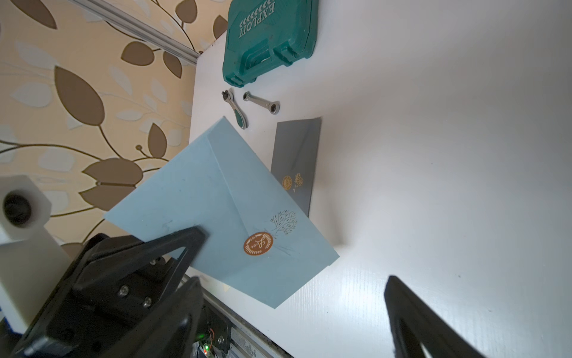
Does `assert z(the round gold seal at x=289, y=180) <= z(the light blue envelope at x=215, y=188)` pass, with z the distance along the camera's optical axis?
No
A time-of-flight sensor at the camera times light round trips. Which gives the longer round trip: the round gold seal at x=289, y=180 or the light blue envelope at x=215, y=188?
The round gold seal
